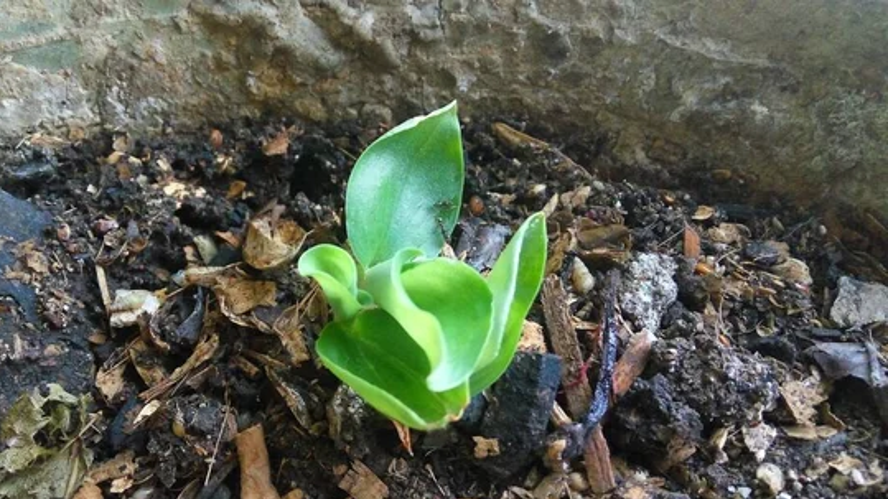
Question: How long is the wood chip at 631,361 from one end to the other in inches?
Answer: 1

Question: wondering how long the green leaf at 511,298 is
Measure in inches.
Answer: 2

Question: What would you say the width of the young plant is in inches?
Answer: 3

